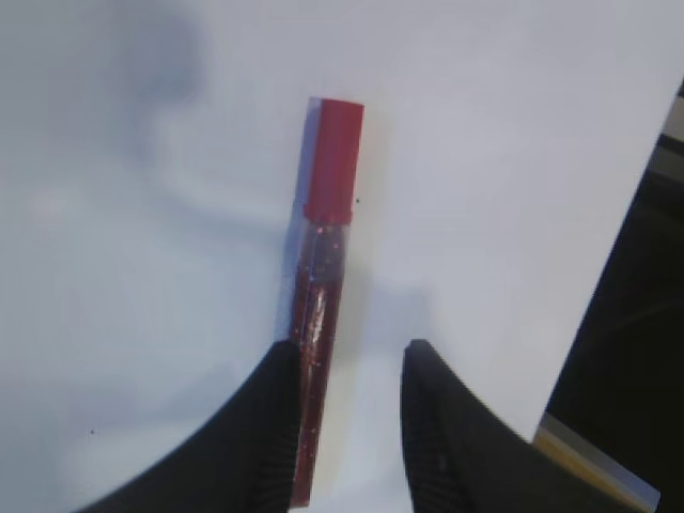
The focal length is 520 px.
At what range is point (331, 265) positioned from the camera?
5.81 inches

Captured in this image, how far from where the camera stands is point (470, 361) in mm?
170

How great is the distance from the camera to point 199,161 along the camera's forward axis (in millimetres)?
144

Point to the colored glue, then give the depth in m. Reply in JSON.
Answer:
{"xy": [323, 278], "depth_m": 0.147}

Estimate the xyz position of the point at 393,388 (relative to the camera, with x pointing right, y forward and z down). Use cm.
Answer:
(1.7, 17.1, 4.9)

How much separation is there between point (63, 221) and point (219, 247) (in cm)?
4.2

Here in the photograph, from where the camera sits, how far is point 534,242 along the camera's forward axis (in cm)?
16.1

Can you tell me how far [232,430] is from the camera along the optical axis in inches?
3.20

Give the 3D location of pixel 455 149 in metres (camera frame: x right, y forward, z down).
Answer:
(0.032, 0.150, -0.025)

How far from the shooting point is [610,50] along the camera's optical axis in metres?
0.15

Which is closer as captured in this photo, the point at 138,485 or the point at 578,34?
the point at 138,485

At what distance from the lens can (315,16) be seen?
0.14 metres

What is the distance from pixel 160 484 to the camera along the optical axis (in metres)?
0.07

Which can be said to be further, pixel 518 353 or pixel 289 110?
pixel 518 353

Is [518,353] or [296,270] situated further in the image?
[518,353]

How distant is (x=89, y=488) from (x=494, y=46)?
0.18m

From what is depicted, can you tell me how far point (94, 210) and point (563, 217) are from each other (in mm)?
136

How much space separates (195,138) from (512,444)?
108 millimetres
